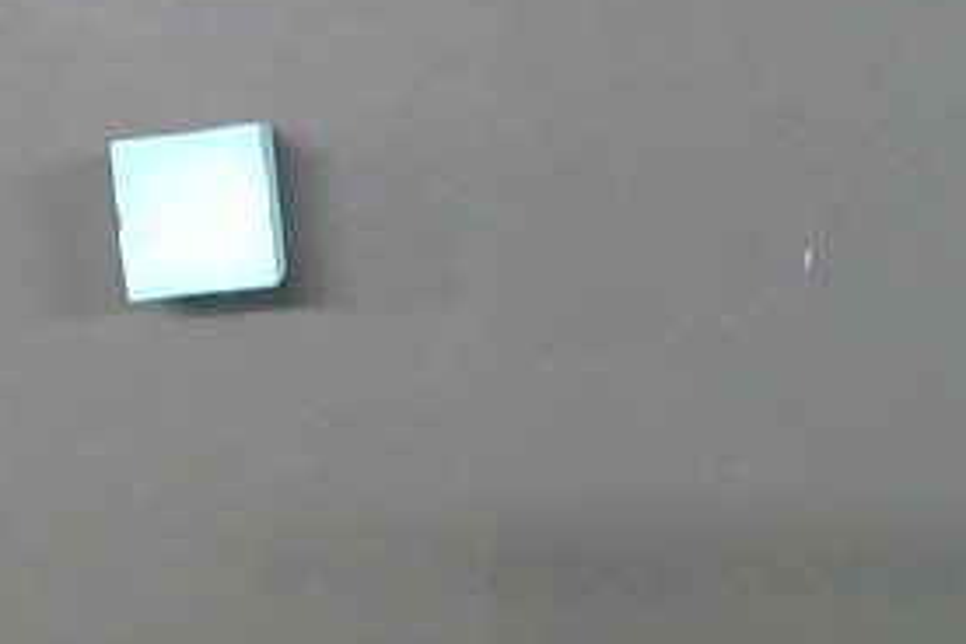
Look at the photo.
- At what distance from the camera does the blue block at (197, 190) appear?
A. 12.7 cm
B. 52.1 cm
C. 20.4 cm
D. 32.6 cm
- B. 52.1 cm
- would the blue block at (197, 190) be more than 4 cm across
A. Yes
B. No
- A. Yes
